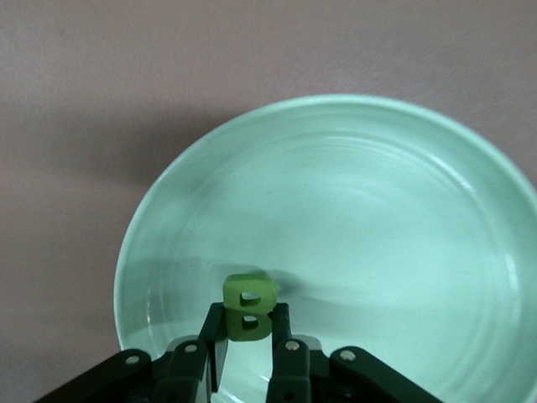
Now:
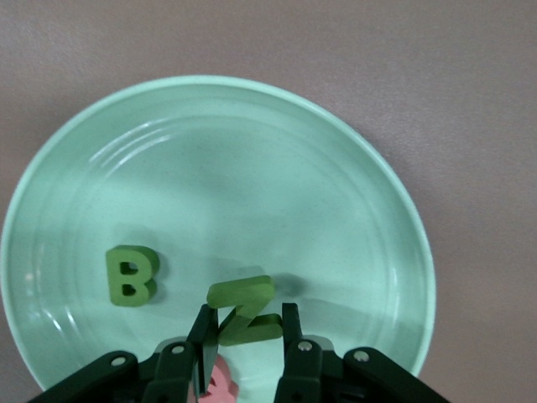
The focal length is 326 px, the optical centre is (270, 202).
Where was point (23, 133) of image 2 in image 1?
[114, 161]
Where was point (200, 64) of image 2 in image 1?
[300, 80]
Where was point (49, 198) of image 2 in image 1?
[154, 227]
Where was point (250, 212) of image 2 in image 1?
[356, 226]
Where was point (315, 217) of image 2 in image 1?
[421, 227]
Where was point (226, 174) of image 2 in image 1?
[332, 189]
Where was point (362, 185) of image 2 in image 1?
[475, 192]
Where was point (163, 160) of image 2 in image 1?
[266, 180]
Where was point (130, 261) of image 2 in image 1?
[236, 284]
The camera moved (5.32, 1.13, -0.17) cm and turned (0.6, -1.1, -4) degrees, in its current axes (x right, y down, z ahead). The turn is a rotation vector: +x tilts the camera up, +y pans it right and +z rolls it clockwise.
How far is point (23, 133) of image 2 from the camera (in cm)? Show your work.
Match in image 1: (114, 161)
Lens distortion: small
With the camera's turn undone = (114, 161) rotated by (-0.6, 1.1, 4) degrees = (125, 154)
Disparity in x = 125 - 23 = 102 px
Pixels from centre = 125 - 270 = -145 px
Depth = (focal length * move right - pixels from centre * move ahead) / disparity = (326 * 5.32 - (-145) * (-0.17)) / 102 = (1734.32 - 24.65) / 102 = 1709.67 / 102 = 16.8 cm
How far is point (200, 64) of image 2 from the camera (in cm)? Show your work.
Match in image 1: (300, 80)
Lens distortion: small
With the camera's turn undone = (300, 80) rotated by (-0.6, 1.1, 4) degrees = (315, 86)
Disparity in x = 315 - 200 = 115 px
Pixels from centre = 315 - 270 = 45 px
Depth = (focal length * move right - pixels from centre * move ahead) / disparity = (326 * 5.32 - 45 * (-0.17)) / 115 = (1734.32 - (-7.65)) / 115 = 1741.97 / 115 = 15.1 cm
